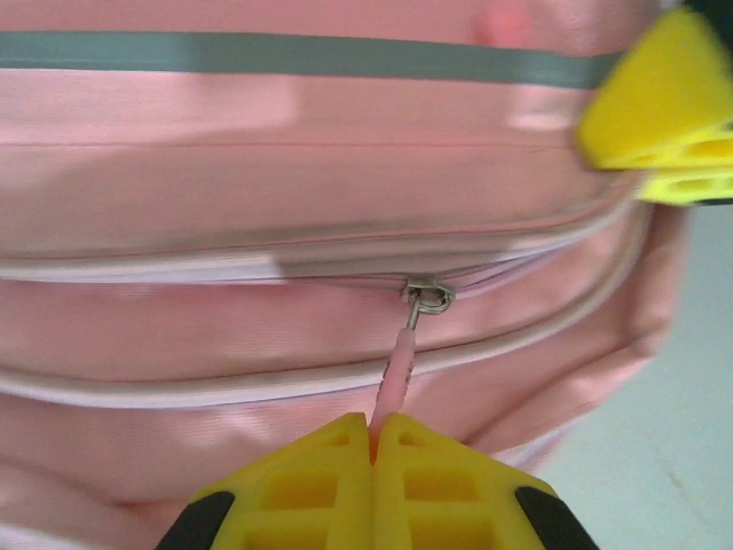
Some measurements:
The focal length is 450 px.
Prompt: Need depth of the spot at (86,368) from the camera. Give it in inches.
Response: Its depth is about 4.9 in.

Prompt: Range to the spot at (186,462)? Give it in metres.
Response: Depth: 0.140 m.

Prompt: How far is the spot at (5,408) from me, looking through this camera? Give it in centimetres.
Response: It's roughly 12.5 cm from the lens.

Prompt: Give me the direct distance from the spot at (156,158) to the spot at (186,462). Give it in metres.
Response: About 0.092 m apart.

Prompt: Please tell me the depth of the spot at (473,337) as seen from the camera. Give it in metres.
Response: I'd estimate 0.150 m.

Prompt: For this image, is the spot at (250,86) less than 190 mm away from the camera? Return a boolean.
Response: True

